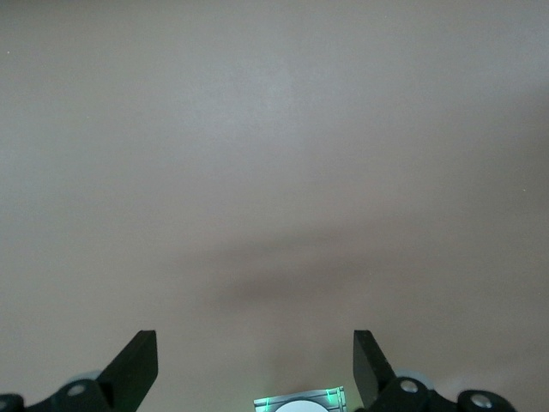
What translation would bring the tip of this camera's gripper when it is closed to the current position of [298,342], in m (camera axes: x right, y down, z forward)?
(0.056, 0.214, 0.528)

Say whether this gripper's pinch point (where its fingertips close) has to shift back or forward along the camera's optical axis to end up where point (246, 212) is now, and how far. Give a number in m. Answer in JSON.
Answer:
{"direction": "forward", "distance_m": 0.480}

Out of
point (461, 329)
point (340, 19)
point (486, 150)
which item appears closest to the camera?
point (340, 19)

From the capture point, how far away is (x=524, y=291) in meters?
0.68

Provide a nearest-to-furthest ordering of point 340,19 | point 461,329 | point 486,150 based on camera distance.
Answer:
point 340,19 → point 486,150 → point 461,329

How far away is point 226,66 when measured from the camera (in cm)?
59.6

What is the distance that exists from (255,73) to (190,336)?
53.7 cm

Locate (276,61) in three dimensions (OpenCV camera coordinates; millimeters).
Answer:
(-1, -266, 595)

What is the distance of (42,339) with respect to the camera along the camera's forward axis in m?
0.69

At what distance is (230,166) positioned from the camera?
2.061 feet

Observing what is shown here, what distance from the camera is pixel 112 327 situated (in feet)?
2.24

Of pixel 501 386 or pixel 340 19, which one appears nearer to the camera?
pixel 340 19

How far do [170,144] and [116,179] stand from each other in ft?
0.41

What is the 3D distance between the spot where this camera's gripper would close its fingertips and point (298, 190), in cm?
48.6

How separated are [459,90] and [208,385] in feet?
2.54

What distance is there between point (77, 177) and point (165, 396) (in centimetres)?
49.3

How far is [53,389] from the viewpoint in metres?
0.70

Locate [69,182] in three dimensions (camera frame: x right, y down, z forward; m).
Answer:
(-0.396, -0.052, 0.630)

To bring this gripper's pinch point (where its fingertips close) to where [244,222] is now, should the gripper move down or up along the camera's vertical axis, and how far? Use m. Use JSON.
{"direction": "up", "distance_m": 0.037}

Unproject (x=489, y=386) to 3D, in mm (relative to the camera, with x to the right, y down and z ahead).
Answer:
(459, 382, 713)

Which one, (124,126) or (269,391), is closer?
(124,126)

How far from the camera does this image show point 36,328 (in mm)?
680

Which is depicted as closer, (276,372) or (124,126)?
(124,126)

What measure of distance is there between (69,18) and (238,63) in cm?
30.6

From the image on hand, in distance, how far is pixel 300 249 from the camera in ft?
2.16

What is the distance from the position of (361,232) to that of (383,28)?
373 millimetres

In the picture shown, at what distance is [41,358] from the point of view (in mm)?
692
